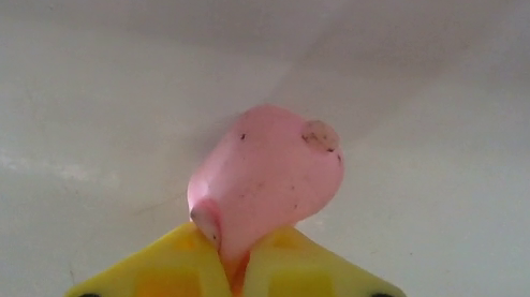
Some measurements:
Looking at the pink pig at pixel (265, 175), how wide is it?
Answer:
Approximately 2.6 cm.
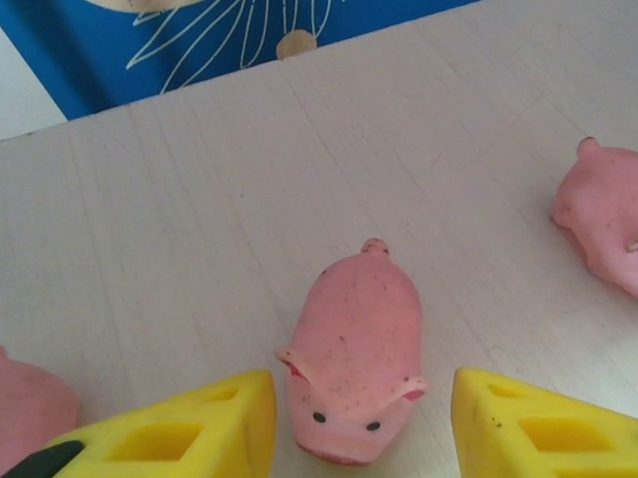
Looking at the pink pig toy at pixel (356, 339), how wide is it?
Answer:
Approximately 3.3 cm.
